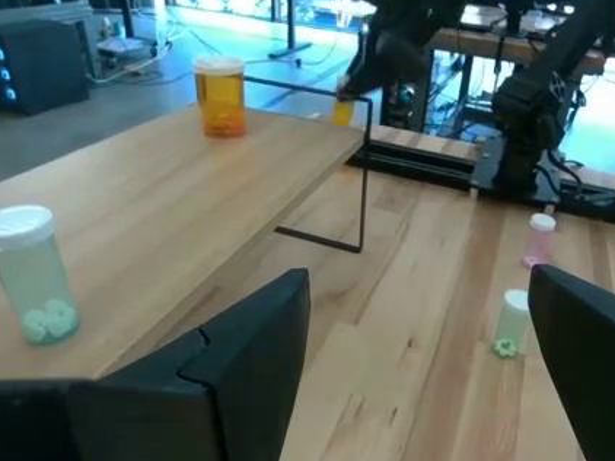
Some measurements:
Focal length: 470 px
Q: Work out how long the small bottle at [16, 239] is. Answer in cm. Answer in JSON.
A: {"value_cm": 6.5}
